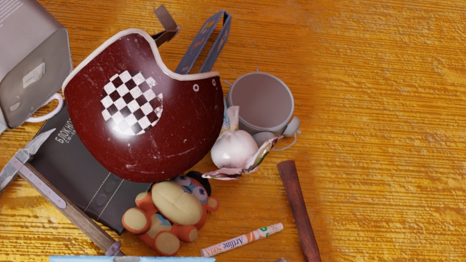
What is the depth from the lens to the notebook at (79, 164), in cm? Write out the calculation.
Edges: (44, 122), (133, 206)
True span across the line of sight ≈ 19.9 cm
Span in pixels = sqrt((133 - 44)^2 + (206 - 122)^2) = 122 px
Focal length ≈ 590 px
Depth = focal length * true span / span in pixels = 590 * 19.9 / 122 = 96.2 cm
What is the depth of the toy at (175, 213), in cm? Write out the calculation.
Edges: (199, 172), (147, 244)
True span across the line of sight ≈ 13.9 cm
Span in pixels = sqrt((199 - 147)^2 + (244 - 172)^2) = 89 px
Depth = focal length * true span / span in pixels = 590 * 13.9 / 89 = 92.1 cm
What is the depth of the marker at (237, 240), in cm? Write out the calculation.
Edges: (201, 254), (283, 225)
True span across the line of sight ≈ 14.2 cm
Span in pixels = sqrt((283 - 201)^2 + (254 - 225)^2) = 87 px
Depth = focal length * true span / span in pixels = 590 * 14.2 / 87 = 96.3 cm
